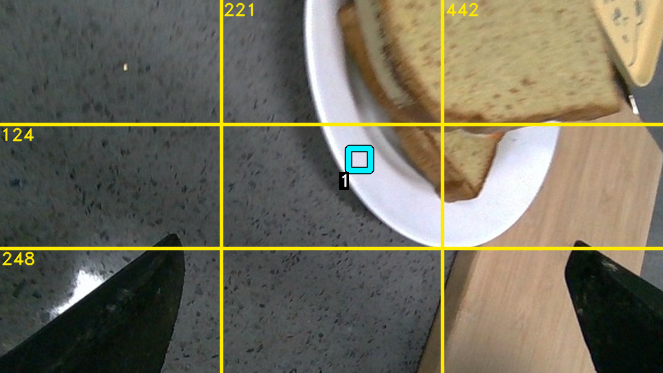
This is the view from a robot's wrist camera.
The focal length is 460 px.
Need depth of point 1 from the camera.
Roughly 197 mm from the viewpoint.
